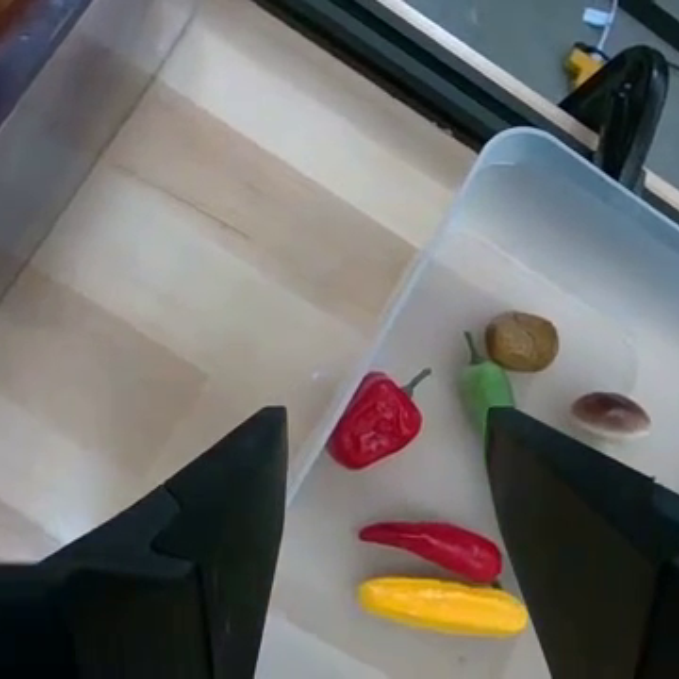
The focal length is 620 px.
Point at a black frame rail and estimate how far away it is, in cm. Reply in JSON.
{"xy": [353, 27], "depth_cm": 24.4}
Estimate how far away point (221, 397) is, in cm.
22.9
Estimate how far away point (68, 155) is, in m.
0.229
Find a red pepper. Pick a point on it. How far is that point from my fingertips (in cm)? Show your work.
Where the fingertips would meet: at (403, 437), depth: about 10.9 cm
Red pepper: at (378, 425), depth: about 21.6 cm
Forward = object depth - fingertip depth = 21.6 - 10.9 = 10.7 cm
Right of the fingertips: about 0.1 cm
Down from the fingertips: about 1.4 cm
Total distance = sqrt(forward^2 + right^2 + down^2) = sqrt(10.7^2 + 0.1^2 + 1.4^2) = 10.8 cm
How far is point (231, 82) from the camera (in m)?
0.248
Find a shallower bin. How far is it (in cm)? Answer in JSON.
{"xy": [555, 246], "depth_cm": 24.7}
